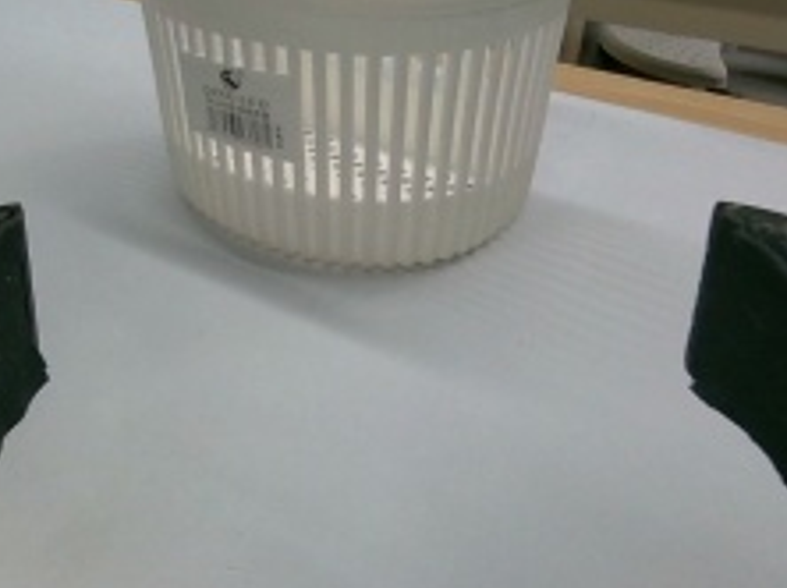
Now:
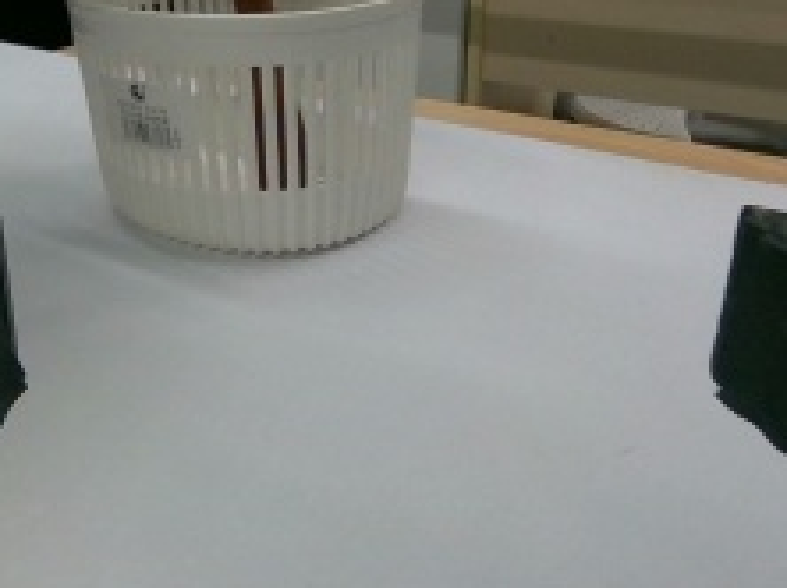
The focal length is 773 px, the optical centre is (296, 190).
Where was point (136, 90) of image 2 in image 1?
[229, 76]
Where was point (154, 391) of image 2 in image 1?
[271, 463]
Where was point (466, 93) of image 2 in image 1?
hidden
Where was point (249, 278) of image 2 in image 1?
[357, 299]
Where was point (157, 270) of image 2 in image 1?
[246, 286]
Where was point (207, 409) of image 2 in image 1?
[341, 492]
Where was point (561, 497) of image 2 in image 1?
out of view
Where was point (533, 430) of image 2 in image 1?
[745, 532]
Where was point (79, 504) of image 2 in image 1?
out of view
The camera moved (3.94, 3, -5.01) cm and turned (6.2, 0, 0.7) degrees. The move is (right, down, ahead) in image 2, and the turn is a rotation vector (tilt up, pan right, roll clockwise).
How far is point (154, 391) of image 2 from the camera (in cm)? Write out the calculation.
Same point in image 1: (271, 463)
Lens distortion: small
Without the rotation = (271, 463) rotated by (-6.2, 0, -0.7) degrees = (274, 562)
Disparity in y = 562 - 391 = 171 px
Pixels from centre = 562 - 190 = 372 px
Depth = (focal length · move down - pixels from centre · move ahead) / disparity = (773 · 3 - 372 · (-5.01)) / 171 = (2319 - (-1863.72)) / 171 = 4182.72 / 171 = 24.5 cm
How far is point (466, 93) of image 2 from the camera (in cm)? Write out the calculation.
Same point in image 1: hidden, so can't triangulate
Depth by eye ≈ 155.7 cm
